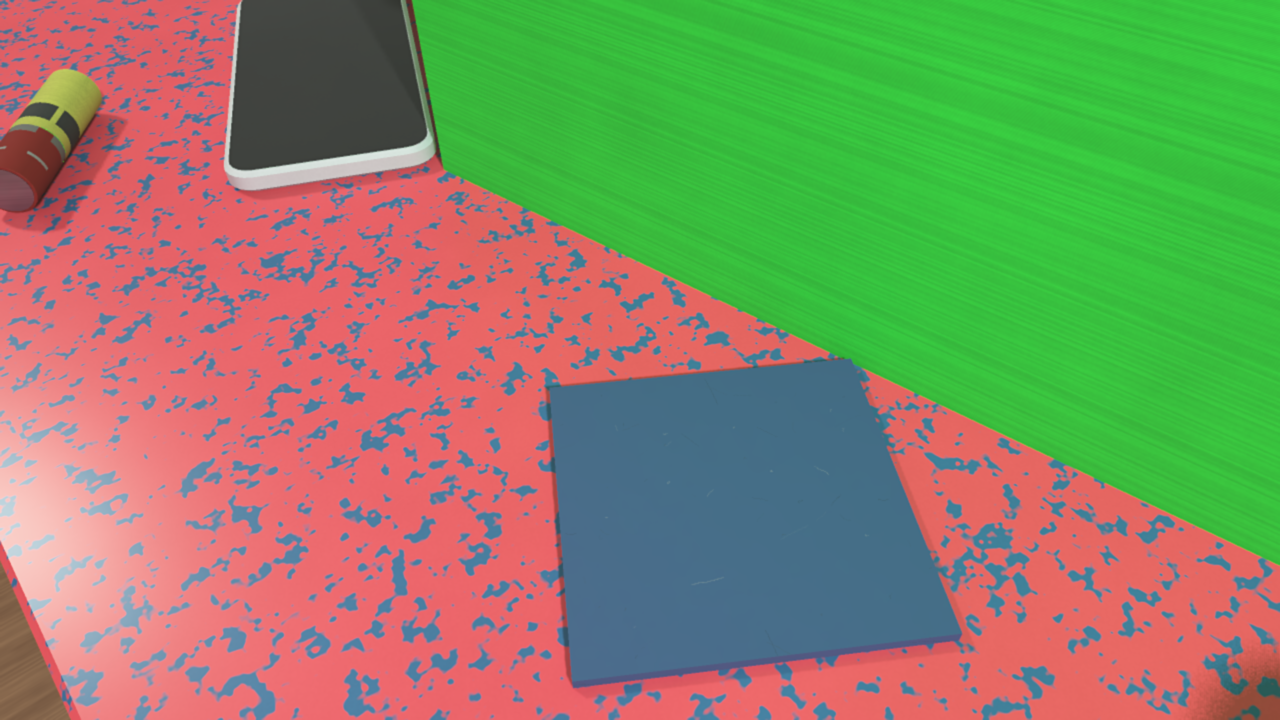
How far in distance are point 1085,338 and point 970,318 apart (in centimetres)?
2.6

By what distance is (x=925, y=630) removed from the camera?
196 mm

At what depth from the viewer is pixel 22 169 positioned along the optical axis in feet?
0.985

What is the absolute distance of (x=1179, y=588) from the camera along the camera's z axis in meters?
0.206

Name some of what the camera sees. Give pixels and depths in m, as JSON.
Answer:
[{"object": "tile", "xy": [735, 525], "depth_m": 0.215}]

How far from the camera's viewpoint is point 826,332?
255 mm

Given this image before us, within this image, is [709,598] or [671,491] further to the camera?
[671,491]

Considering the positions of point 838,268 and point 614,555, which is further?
point 838,268

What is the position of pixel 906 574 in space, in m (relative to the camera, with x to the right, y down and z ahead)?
(0.059, 0.048, 0.205)

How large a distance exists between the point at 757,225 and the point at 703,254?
24mm

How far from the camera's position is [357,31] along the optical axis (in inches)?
15.06

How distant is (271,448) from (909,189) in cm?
17.0

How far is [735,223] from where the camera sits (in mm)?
252

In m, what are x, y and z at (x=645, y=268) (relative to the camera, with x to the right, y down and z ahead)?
(0.002, -0.028, 0.286)

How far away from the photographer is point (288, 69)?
36.0cm

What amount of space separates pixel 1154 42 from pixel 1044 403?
9.0 cm

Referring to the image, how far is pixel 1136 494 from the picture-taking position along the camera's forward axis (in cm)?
22.2

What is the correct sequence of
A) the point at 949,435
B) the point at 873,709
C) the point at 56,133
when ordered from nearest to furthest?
the point at 873,709 < the point at 949,435 < the point at 56,133
